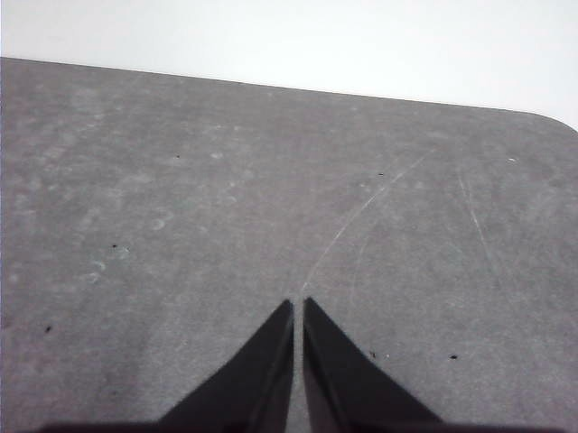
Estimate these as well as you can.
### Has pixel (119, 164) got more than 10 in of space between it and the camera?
Yes.

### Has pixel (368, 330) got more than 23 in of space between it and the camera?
No.

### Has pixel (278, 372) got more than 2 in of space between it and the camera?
Yes.

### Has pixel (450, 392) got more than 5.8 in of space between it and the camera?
Yes.

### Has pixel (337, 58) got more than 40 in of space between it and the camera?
No.

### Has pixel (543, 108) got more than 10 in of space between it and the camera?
Yes.

